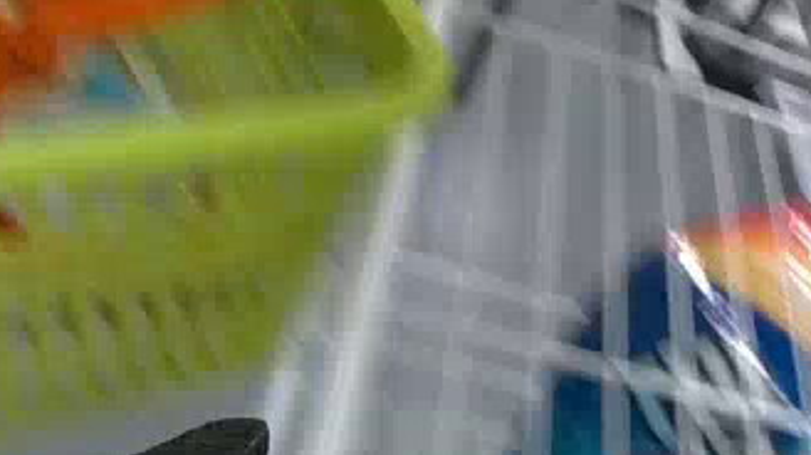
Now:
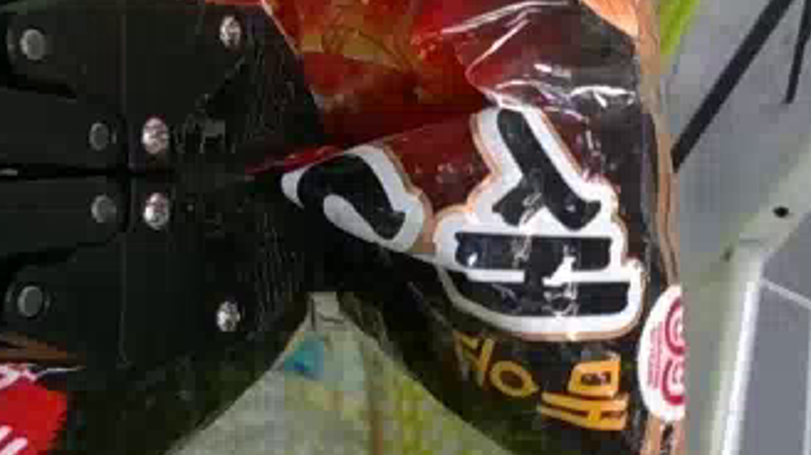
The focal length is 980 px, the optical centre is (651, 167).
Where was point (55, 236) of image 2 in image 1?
on the gripper
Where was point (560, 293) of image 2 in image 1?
out of view
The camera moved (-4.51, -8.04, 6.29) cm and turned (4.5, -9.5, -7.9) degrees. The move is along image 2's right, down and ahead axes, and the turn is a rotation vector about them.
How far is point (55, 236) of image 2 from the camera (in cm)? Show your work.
Same point in image 1: it moves with the camera, so can't triangulate
Depth by eye ≈ 11.1 cm
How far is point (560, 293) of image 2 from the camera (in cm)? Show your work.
Same point in image 1: out of view, so can't triangulate
Depth by eye ≈ 16.6 cm
